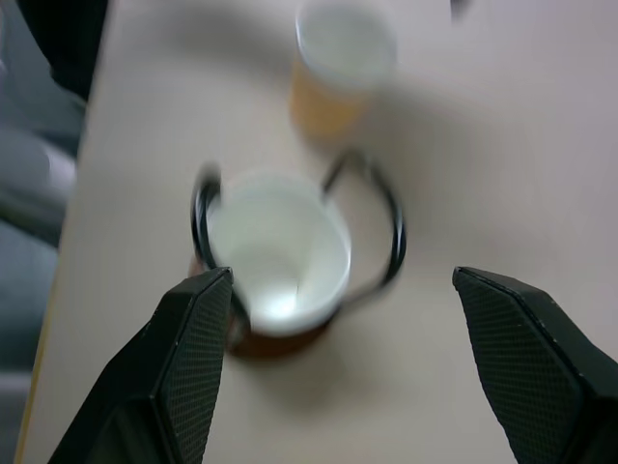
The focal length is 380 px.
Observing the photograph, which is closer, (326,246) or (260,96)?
(326,246)

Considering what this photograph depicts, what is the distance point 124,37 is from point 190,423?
1.123 ft

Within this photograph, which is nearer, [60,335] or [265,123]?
[60,335]

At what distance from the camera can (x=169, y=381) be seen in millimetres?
60

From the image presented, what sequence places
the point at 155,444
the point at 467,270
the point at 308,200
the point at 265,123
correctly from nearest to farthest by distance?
the point at 155,444
the point at 467,270
the point at 308,200
the point at 265,123

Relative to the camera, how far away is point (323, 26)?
26.6cm

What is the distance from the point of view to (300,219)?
21.9 cm

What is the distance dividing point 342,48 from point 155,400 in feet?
0.883

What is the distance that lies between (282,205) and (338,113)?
0.356ft

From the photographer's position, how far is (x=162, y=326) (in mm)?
69

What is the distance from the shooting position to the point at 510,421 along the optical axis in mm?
76

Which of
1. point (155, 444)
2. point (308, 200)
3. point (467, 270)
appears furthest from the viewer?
point (308, 200)

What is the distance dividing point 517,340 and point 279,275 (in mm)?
190

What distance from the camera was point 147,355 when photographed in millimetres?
63

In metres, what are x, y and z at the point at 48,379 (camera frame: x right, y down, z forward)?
(-0.151, 0.087, 0.223)

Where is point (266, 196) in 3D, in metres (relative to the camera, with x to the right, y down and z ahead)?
(-0.021, -0.020, 0.209)

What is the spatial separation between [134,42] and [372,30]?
7.72 inches

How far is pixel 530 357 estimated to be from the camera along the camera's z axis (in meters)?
0.070

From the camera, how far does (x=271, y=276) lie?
255 mm

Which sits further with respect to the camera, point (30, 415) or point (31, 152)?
point (31, 152)

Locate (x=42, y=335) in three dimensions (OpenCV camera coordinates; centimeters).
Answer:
(-16.0, 6.3, 23.1)

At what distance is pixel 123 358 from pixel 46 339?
0.213 m

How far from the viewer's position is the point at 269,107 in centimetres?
32.3
